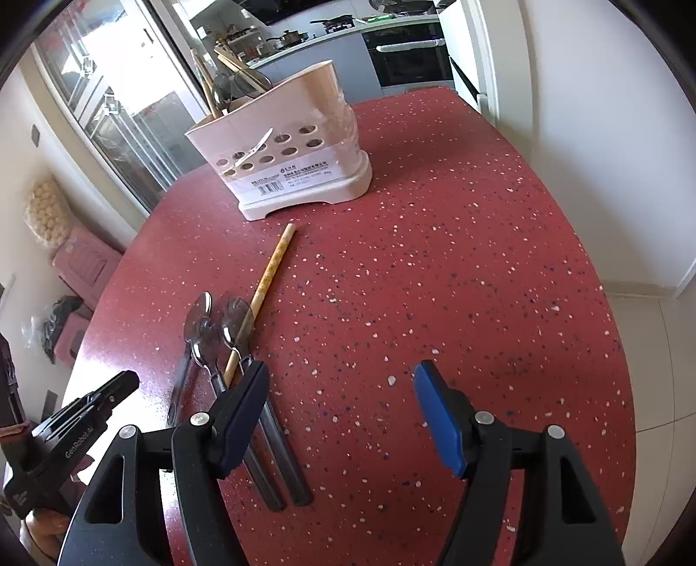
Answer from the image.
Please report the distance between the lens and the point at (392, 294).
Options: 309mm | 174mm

174mm

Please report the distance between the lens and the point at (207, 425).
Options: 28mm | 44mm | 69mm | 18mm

69mm

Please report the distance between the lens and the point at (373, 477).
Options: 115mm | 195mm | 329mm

115mm

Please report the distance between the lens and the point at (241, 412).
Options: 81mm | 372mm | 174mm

81mm

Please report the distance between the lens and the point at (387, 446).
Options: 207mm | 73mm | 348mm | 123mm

123mm

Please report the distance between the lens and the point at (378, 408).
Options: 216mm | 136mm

136mm

